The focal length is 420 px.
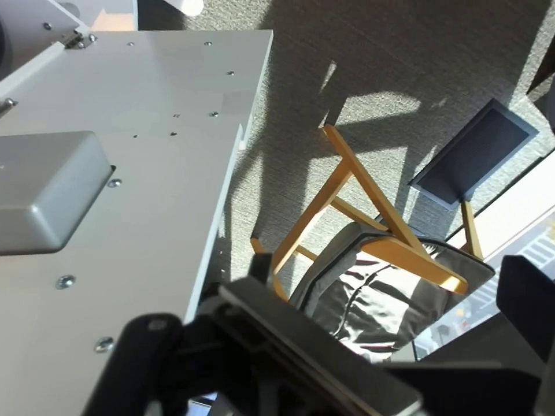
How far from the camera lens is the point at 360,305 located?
1620 millimetres

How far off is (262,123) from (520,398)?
1.520 m

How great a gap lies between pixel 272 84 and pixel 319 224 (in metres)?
0.643

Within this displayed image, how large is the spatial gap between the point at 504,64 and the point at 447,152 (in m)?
0.360

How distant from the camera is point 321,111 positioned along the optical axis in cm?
151.1

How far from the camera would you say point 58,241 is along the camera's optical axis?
0.804 ft

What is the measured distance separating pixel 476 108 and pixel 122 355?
159.3 centimetres

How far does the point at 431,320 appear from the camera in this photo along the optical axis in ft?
5.207

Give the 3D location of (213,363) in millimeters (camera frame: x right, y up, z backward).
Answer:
(-16, -39, -108)

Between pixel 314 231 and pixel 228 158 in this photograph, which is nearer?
pixel 228 158

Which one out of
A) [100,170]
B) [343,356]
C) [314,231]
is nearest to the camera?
[343,356]

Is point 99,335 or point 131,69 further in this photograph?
point 131,69

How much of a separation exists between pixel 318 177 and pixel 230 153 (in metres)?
1.395

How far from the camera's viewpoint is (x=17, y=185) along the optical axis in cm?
24.6

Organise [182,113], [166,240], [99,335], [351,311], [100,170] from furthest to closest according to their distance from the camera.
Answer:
[351,311] → [182,113] → [100,170] → [166,240] → [99,335]

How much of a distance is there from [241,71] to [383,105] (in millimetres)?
1114

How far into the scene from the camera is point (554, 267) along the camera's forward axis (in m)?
1.885

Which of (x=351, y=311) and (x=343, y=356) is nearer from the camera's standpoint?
(x=343, y=356)

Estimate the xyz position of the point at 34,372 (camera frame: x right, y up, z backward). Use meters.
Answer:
(-0.100, -0.068, -0.182)

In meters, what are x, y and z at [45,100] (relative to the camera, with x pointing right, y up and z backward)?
(-0.223, 0.104, -0.428)

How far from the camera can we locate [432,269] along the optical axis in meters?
1.181

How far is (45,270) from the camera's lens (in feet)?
0.762

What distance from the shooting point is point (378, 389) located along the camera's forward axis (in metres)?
0.075
